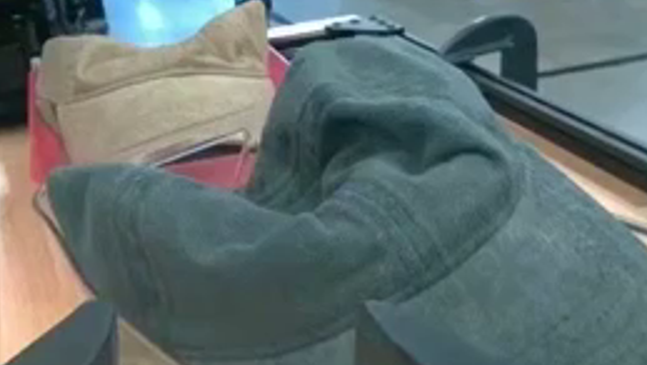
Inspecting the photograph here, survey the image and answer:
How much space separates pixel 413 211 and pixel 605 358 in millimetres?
63

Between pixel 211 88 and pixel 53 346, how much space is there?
0.42 m

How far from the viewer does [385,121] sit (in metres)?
0.28

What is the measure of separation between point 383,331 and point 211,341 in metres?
0.16

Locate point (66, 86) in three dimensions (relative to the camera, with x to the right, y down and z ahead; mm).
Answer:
(-174, -66, 531)

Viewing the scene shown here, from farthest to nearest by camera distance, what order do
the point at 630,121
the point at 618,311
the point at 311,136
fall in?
the point at 630,121, the point at 311,136, the point at 618,311

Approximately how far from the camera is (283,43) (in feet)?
2.73

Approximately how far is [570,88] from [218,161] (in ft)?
9.42

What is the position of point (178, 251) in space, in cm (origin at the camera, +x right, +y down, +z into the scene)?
(-4.6, 2.2, 25.2)

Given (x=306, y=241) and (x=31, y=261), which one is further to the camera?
(x=31, y=261)

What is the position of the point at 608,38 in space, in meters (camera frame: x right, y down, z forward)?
(1.151, -0.595, 3.648)

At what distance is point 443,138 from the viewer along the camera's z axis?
0.27 m

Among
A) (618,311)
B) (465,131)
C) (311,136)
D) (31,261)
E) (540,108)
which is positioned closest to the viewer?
(618,311)

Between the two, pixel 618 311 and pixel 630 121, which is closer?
pixel 618 311

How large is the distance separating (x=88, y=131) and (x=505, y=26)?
1.316 ft

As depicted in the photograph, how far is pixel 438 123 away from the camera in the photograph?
0.894 feet

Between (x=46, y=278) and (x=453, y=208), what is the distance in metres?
0.29

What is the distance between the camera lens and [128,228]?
0.26m

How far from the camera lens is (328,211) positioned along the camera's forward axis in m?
0.25

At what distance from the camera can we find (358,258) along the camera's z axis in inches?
9.40

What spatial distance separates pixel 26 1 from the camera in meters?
0.67

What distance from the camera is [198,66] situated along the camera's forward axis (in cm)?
51.0
